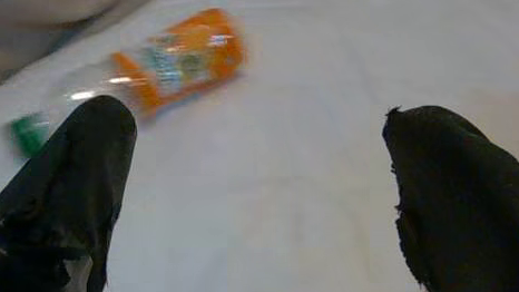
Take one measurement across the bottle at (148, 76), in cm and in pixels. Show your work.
Physical span ≈ 17.5 cm
Edge pixels: (13, 140), (238, 35)
Span in the image = √((238 - 13)² + (140 - 35)²) = 248 px
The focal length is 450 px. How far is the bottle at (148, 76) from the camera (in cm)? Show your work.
Depth = focal length · physical span / span in the image = 450 · 17.5 / 248 = 31.8 cm
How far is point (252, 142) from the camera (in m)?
0.321
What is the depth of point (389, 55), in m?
0.390
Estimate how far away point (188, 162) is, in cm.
30.9
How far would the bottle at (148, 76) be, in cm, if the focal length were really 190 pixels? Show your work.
Depth = focal length · physical span / span in the image = 190 · 17.5 / 248 = 13.4 cm
